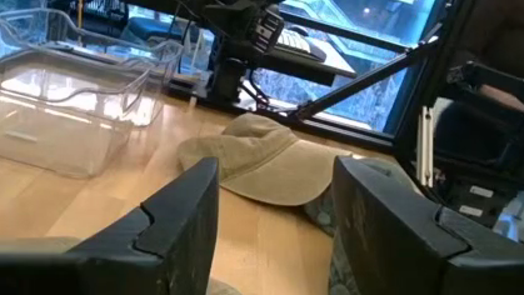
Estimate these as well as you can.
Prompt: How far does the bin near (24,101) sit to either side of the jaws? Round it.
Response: Compared with the fingertips, the bin near (24,101) sits off to the side by 9 inches to the left.

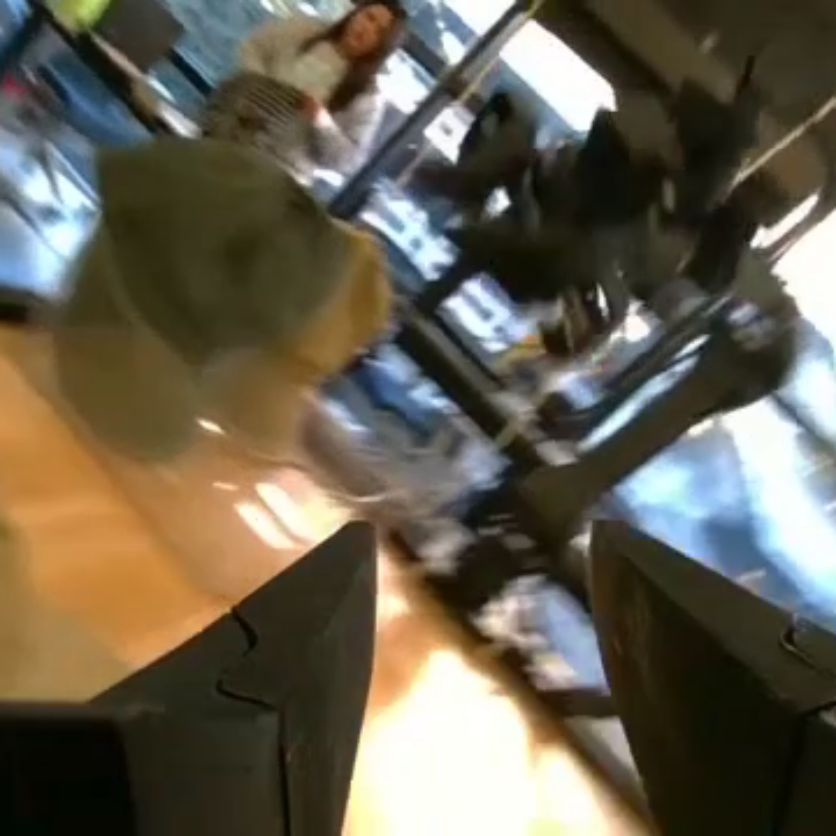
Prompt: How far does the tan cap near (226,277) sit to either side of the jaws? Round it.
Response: Compared with the fingertips, the tan cap near (226,277) sits off to the side by 5 inches to the left.

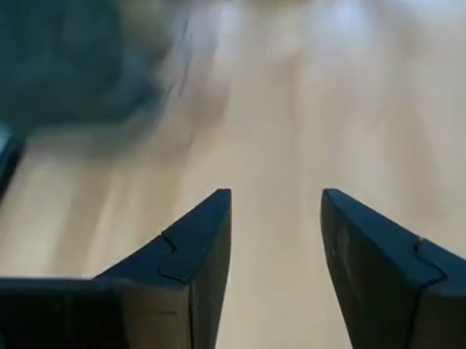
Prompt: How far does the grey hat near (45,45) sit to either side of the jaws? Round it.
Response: Compared with the fingertips, the grey hat near (45,45) sits off to the side by 8 inches to the left.

